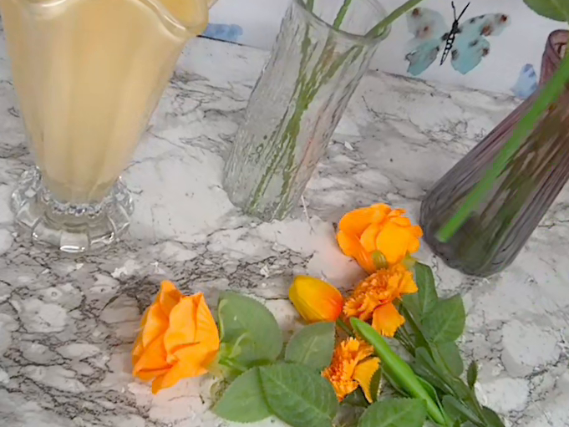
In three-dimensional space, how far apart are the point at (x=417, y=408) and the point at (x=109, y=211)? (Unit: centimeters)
26.1
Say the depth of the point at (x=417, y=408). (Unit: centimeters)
40.8
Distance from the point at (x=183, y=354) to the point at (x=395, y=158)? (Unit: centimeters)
35.2
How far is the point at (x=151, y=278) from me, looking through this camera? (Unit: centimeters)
43.4
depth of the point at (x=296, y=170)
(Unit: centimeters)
46.6
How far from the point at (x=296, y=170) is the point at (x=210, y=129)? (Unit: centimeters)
12.8
